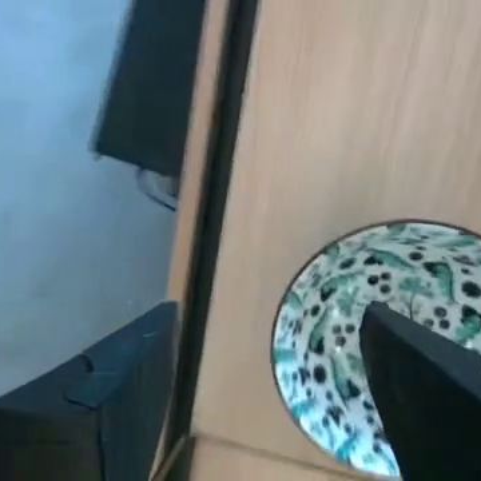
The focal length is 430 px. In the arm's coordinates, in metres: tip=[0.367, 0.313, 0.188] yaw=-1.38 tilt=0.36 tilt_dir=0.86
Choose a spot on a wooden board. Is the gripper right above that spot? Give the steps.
Wooden board: pixel (456, 112)
Where the gripper would land: (309, 259)
Offset right in the picture ≈ 0.080 m
Offset up in the picture ≈ 0.084 m
Picture right, in the arm's axes = (cos(yaw), sin(yaw)) = (cos(-1.38), sin(-1.38)) = (0.190, -0.982)
Picture up, in the arm's axes = (-sin(yaw), cos(yaw)) = (0.982, 0.190)
Move = offset right × picture right + offset up × picture up = 0.080 × (0.190, -0.982) + 0.084 × (0.982, 0.190) = (0.098, -0.063) m
Goal = tip + move = (0.367, 0.313) + (0.098, -0.063) = (0.465, 0.250) m
Distance to move = √(0.098² + (-0.063)²) = 0.117 m
Lined up (within 0.02 m)? 0.117 ≥ 0.02, so no
